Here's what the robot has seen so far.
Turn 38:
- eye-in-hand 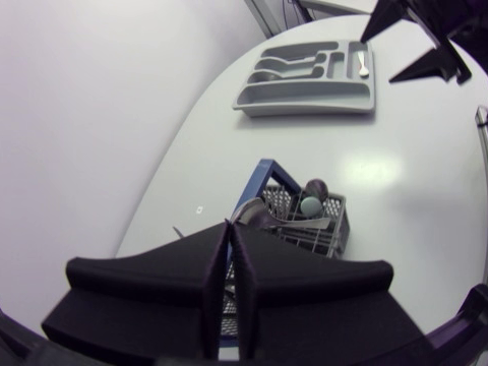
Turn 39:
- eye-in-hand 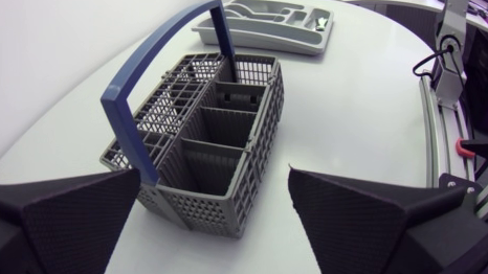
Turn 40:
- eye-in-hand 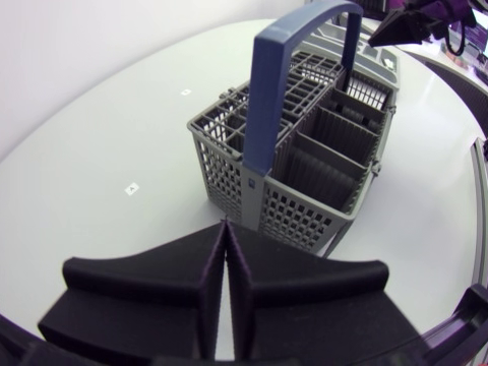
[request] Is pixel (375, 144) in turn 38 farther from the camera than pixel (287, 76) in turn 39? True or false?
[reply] False
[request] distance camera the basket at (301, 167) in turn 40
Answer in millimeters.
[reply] 221 millimeters
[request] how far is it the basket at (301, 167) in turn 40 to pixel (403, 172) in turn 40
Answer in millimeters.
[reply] 216 millimeters
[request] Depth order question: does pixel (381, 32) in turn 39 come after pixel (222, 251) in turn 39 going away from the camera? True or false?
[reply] True
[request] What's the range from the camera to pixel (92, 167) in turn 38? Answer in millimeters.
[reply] 561 millimeters
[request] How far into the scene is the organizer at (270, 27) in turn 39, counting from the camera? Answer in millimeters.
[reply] 580 millimeters
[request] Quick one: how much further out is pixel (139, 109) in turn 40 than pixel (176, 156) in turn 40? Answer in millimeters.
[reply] 72 millimeters
